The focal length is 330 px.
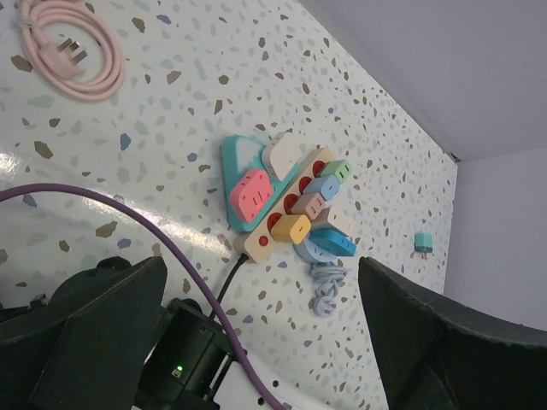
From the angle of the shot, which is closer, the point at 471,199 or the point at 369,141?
the point at 369,141

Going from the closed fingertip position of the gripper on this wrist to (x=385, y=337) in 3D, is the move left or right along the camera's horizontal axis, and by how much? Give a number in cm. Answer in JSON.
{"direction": "right", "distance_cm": 4.4}

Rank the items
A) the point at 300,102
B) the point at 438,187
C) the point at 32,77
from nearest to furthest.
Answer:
1. the point at 32,77
2. the point at 300,102
3. the point at 438,187

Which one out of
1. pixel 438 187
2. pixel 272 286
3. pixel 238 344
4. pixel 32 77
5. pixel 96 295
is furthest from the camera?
pixel 438 187

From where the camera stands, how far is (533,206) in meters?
0.836

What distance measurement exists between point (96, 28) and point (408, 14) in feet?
1.730

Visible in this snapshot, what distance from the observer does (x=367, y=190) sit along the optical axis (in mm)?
703

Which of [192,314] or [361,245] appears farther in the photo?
[361,245]

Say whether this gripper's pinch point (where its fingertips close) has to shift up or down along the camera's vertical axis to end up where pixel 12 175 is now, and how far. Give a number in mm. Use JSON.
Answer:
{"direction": "up", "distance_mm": 57}

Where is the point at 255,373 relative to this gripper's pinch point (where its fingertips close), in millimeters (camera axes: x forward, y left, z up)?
(130, 12, -115)

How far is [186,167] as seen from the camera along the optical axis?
0.454 metres

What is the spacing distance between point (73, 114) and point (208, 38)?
8.95 inches

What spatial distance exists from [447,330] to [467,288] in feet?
3.086

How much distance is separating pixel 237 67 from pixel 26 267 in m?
0.386

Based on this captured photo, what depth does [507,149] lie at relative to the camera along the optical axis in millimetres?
914

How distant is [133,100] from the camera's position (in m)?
0.415

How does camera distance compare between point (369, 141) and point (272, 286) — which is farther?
point (369, 141)

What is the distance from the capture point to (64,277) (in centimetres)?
35.6

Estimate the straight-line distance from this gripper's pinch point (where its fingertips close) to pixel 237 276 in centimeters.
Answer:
35.5

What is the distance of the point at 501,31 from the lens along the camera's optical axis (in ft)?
1.955

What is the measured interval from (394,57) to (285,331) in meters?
0.602

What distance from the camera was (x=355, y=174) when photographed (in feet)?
2.236

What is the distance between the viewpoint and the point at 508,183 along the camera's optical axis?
905 millimetres

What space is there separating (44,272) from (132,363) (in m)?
0.304

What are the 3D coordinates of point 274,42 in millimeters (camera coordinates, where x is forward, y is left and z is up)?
(570, 7, 285)

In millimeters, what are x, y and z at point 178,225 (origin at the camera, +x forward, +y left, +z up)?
(440, 133, -24)

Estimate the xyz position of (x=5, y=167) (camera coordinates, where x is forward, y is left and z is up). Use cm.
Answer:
(33.2, 27.5, 4.0)
